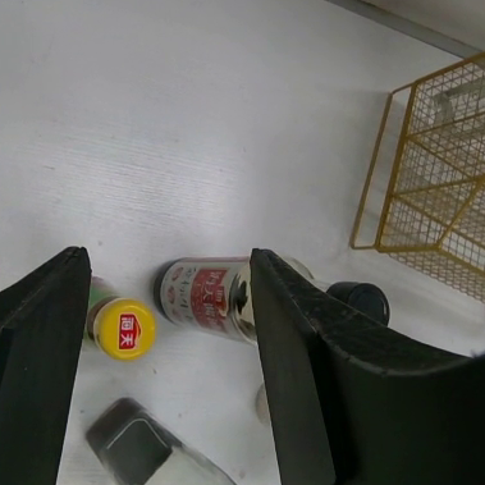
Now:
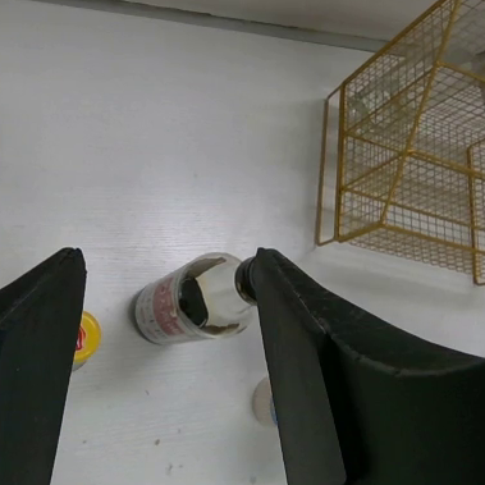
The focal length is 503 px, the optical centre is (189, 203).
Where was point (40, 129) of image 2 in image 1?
[89, 63]
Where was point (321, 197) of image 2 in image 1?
[365, 198]
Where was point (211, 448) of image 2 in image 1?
[208, 438]
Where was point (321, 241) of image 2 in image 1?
[357, 245]
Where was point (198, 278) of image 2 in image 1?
hidden
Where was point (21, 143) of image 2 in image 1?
[66, 75]
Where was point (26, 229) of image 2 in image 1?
[56, 173]
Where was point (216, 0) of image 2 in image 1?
out of view
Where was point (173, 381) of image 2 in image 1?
[182, 364]
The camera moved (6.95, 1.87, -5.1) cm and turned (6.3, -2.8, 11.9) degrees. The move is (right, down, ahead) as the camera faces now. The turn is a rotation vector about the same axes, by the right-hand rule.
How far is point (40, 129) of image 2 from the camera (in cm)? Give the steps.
In image 1: (89, 63)
Lens distortion: small
With the camera's turn undone = (89, 63) rotated by (-6.3, 2.8, -11.9) degrees = (96, 142)
Disparity in x = 96 - 40 = 56 px
Pixels from centre = 96 - 189 = -93 px
Depth = (focal length × move right - pixels from centre × move ahead) / disparity = (503 × 6.95 - (-93) × (-5.1)) / 56 = (3495.85 - 474.3) / 56 = 3021.55 / 56 = 54.0 cm
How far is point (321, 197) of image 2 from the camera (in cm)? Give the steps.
In image 1: (365, 198)
Lens distortion: small
With the camera's turn undone = (365, 198) rotated by (-6.3, 2.8, -11.9) degrees = (394, 214)
Disparity in x = 394 - 321 = 73 px
Pixels from centre = 394 - 189 = 205 px
Depth = (focal length × move right - pixels from centre × move ahead) / disparity = (503 × 6.95 - 205 × (-5.1)) / 73 = (3495.85 - (-1045.5)) / 73 = 4541.35 / 73 = 62.2 cm
